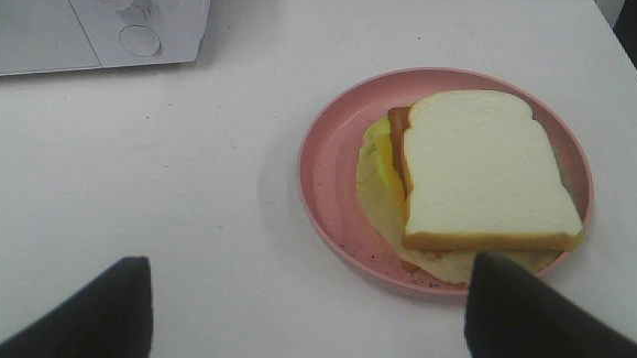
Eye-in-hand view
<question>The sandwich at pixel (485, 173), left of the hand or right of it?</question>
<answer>right</answer>
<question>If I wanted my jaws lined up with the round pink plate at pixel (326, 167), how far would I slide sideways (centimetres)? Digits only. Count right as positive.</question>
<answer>2.0</answer>
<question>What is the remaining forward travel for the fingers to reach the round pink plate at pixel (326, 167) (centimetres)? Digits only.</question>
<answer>30.4</answer>
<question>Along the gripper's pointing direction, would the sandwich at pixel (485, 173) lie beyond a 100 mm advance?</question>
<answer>Yes.</answer>
